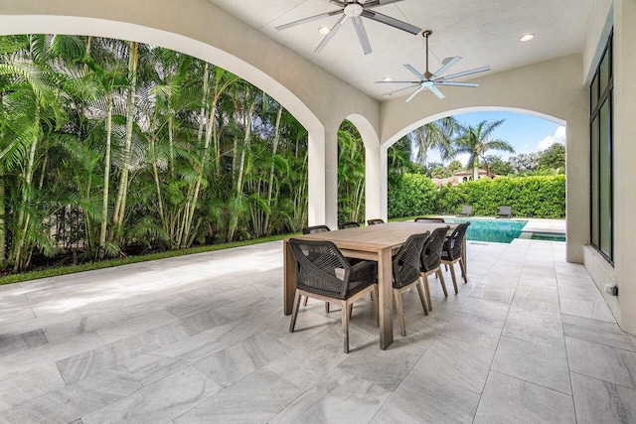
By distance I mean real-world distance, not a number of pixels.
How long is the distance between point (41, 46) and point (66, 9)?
1598 millimetres

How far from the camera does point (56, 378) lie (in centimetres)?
168

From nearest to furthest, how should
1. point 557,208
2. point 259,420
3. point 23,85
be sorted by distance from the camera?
point 259,420, point 23,85, point 557,208

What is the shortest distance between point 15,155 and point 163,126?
2161 millimetres

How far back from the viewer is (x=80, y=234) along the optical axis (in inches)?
179

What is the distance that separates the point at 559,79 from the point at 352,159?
4.48 m

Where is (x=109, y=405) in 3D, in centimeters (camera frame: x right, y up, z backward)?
(-103, -96, -146)

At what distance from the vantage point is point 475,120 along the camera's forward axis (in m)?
29.1

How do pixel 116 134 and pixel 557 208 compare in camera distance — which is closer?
pixel 116 134

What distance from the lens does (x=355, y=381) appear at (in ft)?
5.39

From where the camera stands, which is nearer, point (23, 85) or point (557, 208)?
point (23, 85)

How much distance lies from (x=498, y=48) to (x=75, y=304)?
6610mm

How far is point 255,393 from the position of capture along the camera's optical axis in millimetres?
1546

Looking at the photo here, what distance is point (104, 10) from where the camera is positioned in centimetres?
288

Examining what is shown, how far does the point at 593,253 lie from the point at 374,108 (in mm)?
4930

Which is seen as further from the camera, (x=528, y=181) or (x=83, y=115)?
(x=528, y=181)

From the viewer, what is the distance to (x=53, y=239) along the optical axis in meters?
4.27

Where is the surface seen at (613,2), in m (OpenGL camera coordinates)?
(2.67, 1.89, -2.66)

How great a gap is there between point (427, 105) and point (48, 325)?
699 cm

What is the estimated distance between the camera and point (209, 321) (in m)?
2.50

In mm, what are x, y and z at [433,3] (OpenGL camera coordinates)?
(1424, 2568, -3625)

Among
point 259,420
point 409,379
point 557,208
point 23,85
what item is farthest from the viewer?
point 557,208

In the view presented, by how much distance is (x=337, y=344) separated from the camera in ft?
6.85
